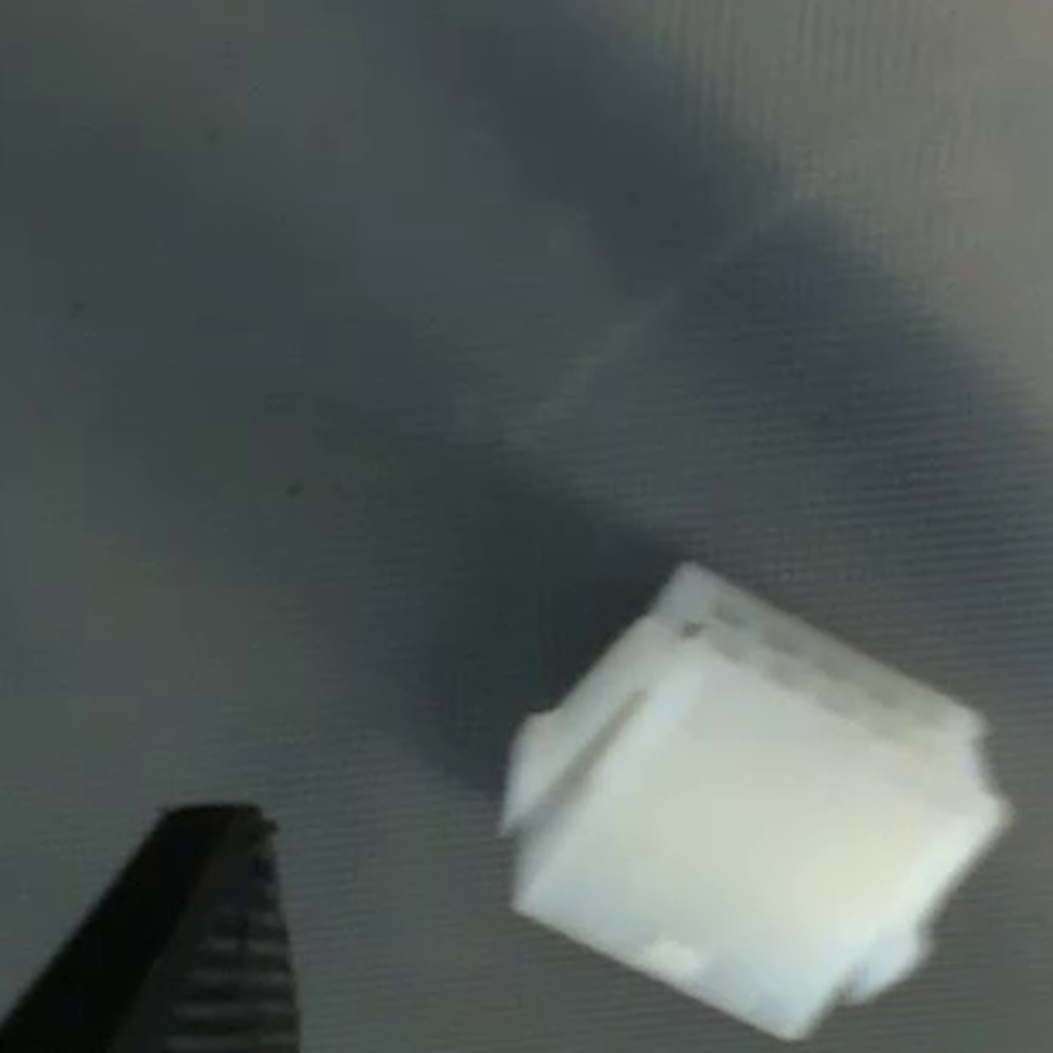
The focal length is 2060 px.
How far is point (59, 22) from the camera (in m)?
0.122
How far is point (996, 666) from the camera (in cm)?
14.3
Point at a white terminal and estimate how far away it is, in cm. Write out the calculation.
Position in the image: (754, 802)
Opposite edges: (549, 709), (939, 912)
Apparent span = √((939 - 549)² + (912 - 709)²) = 440 px
Physical span ≈ 2.9 cm
Depth = focal length × physical span / apparent span = 2060 × 2.9 / 440 = 13.6 cm
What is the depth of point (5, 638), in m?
0.137
